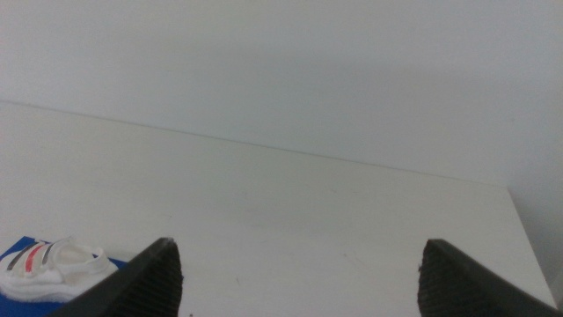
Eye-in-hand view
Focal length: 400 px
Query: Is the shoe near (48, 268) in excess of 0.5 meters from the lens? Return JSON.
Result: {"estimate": false}
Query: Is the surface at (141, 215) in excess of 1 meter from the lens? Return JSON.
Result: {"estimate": false}
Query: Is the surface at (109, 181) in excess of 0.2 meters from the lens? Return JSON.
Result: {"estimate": true}
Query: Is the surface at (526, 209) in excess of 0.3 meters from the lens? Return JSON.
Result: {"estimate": true}
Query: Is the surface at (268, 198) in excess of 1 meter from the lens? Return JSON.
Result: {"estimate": false}
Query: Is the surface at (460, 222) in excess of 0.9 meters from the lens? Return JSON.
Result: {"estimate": false}
